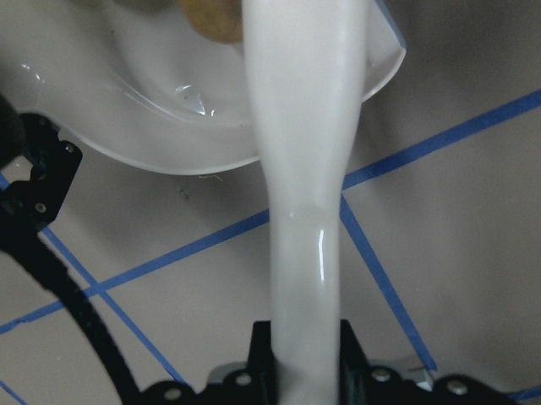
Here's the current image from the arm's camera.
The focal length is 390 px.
(1) Point (363, 256) or point (157, 121), farther from camera? Reply in plain English.
Solution: Point (363, 256), it's more distant.
(2) Tell me whether point (144, 35) is closer to the camera than point (36, 244). Yes or no?
Solution: no
(3) Estimate depth: point (170, 72). [inches] Reply in plain English.
Solution: Roughly 9.7 inches from the viewpoint.
(4) Point (511, 245) — depth? [inches] Reply in plain English.
Solution: 10.5 inches from the camera.
(5) If you measured straight from point (36, 244) to point (363, 256) with a ruler, what would you get? [inches] Reply in plain English.
Solution: About 8.5 inches apart.
